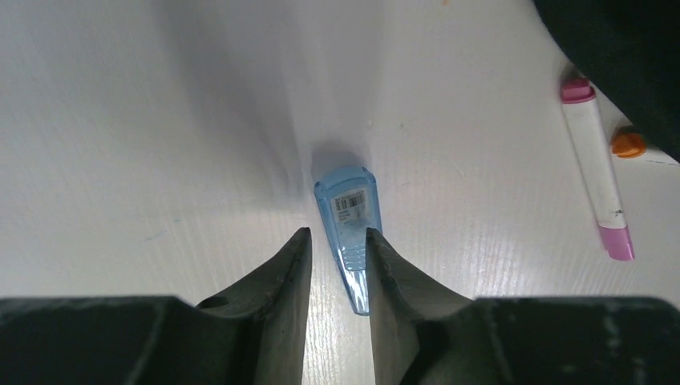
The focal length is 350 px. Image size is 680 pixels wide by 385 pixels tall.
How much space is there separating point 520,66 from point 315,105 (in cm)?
9.0

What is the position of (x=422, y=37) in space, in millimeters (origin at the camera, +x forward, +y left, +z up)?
(135, -32, 62)

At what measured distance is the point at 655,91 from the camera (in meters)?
0.142

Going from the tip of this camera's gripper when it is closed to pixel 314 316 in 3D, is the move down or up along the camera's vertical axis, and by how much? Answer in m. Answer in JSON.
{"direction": "down", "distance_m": 0.051}

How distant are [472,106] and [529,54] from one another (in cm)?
3.1

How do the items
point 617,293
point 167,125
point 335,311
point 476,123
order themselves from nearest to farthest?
1. point 167,125
2. point 476,123
3. point 335,311
4. point 617,293

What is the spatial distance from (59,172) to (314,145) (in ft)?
0.332

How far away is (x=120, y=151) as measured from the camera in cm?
13.5

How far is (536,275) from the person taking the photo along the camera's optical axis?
0.209 metres

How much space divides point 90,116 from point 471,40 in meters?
0.151

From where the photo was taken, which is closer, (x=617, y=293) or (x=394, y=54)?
(x=394, y=54)

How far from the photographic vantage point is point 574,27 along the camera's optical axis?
13.1cm

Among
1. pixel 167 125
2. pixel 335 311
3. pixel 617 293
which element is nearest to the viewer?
pixel 167 125

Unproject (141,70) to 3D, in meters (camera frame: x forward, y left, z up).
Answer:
(0.124, 0.072, 0.045)

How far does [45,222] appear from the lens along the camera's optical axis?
0.468ft

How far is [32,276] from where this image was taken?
0.152 m

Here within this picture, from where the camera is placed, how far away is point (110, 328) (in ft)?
0.106

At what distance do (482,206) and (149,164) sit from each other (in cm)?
15.7

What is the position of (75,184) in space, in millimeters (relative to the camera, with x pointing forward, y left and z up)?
(138, 107, 4)

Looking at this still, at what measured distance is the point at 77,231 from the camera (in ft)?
0.481

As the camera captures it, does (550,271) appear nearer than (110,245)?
No

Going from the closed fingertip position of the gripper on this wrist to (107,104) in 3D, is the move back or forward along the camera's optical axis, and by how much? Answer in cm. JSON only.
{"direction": "back", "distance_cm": 2.3}

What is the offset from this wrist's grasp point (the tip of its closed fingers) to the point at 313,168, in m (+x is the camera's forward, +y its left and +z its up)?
(0.003, 0.011, 0.029)

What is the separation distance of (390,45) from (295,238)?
0.083m

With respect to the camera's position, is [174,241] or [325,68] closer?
[325,68]

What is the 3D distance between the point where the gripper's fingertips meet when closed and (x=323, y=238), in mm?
23

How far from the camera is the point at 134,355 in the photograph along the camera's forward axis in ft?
0.101
